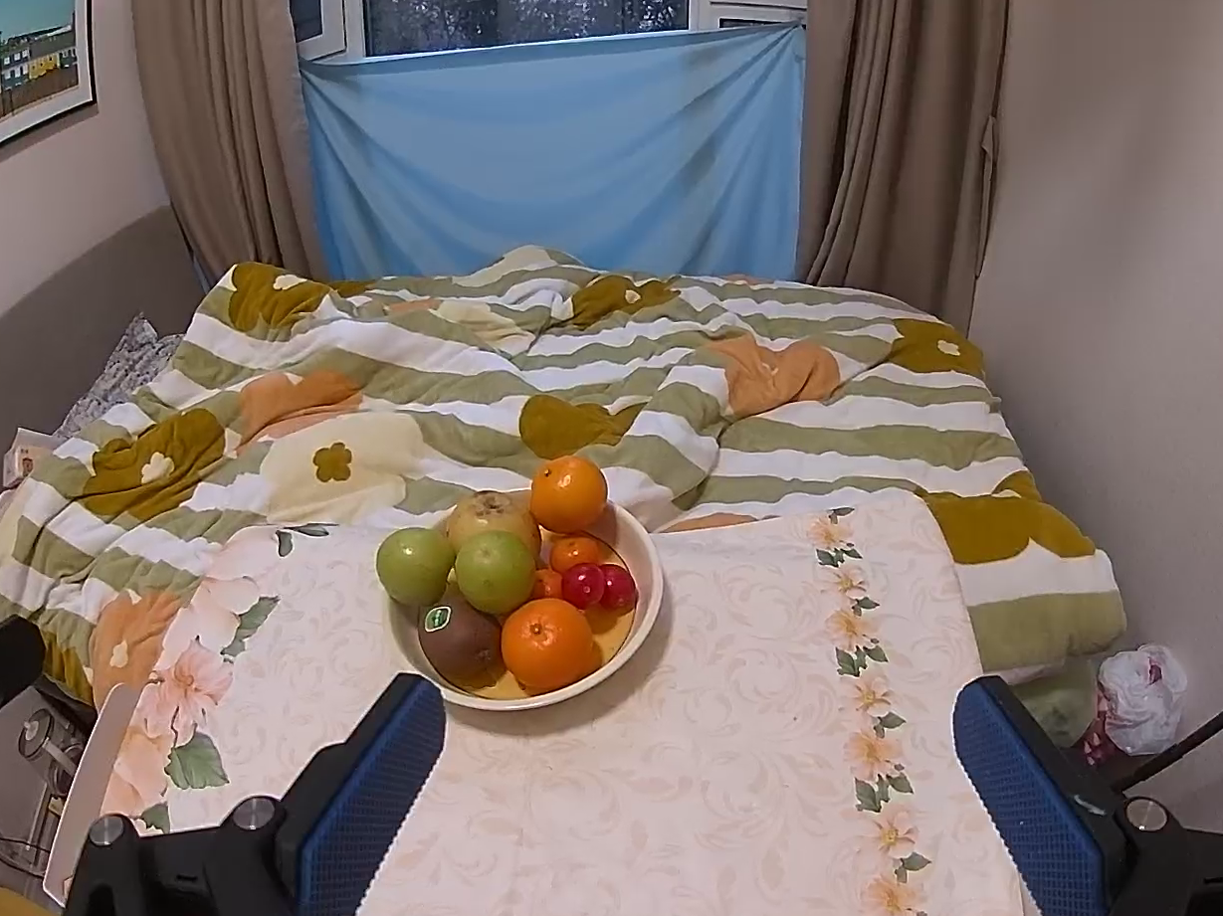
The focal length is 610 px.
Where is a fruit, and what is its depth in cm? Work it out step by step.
Position in the image: (546, 641)
Opposite edges: (529, 603), (564, 685)
Span in pixels = √((564 - 529)² + (685 - 603)²) = 89 px
True span ≈ 5.6 cm
Distance from the camera = focal length · true span / span in pixels = 610 · 5.6 / 89 = 38.4 cm
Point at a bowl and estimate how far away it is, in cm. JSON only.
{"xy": [619, 528], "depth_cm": 46.5}
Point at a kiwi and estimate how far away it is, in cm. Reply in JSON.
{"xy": [458, 637], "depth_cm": 36.4}
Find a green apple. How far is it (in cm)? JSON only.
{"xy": [414, 560], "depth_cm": 38.0}
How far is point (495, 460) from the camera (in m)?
0.852
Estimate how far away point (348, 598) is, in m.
0.434
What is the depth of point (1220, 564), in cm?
56.9
